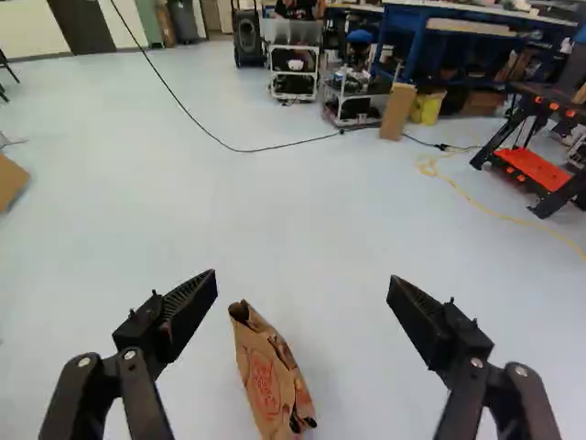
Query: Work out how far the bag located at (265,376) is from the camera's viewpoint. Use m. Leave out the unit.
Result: 0.62
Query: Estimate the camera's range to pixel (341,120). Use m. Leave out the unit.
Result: 2.21
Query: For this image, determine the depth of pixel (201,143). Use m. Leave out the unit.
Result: 2.03
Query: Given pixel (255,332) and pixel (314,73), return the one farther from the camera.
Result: pixel (314,73)
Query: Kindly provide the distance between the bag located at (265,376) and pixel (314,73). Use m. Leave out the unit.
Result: 2.94
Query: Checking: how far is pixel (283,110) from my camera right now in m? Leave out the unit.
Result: 2.61
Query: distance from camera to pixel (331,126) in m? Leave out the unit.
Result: 2.29
